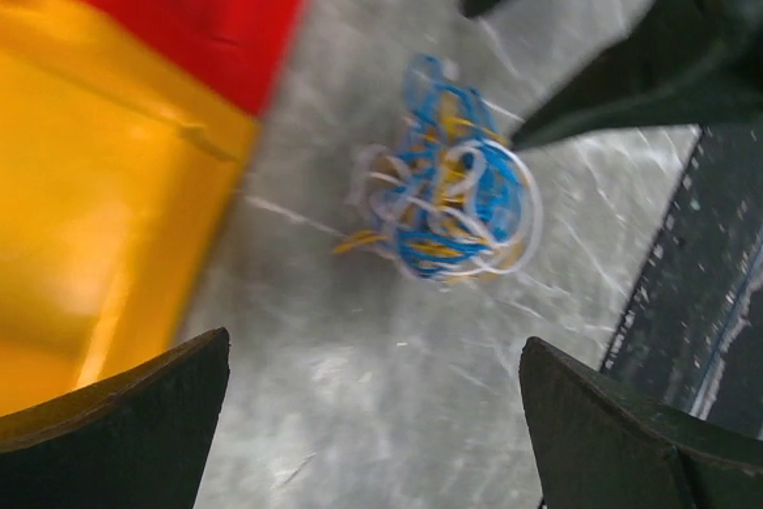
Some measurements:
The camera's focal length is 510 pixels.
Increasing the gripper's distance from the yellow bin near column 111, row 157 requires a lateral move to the right.
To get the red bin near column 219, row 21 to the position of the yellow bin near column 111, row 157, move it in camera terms 0.053m to the left, 0.032m down and 0.036m forward.
